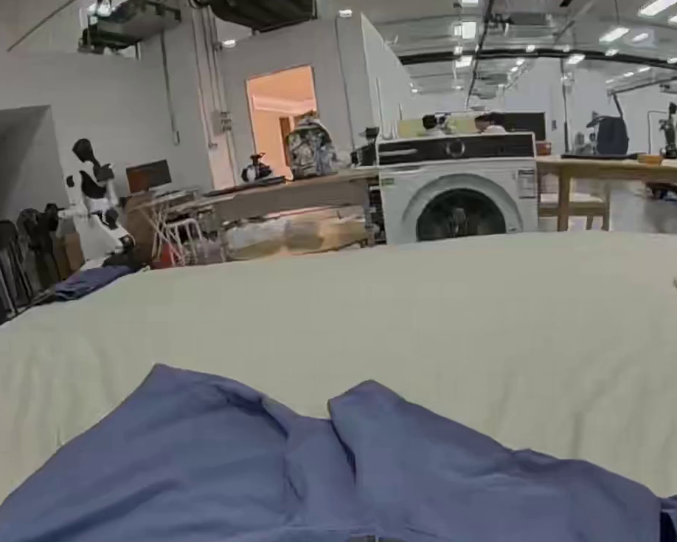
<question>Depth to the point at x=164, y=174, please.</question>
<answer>5868 millimetres.</answer>
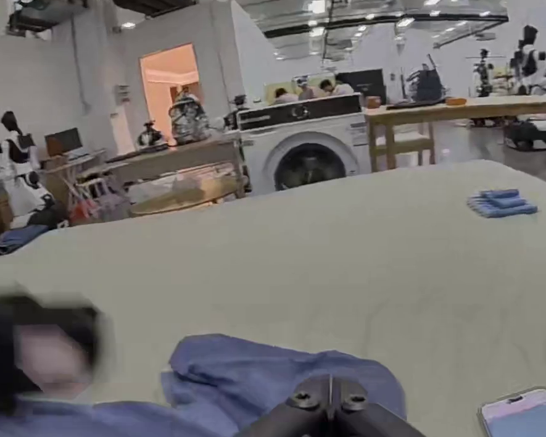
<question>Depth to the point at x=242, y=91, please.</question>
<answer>6404 millimetres.</answer>
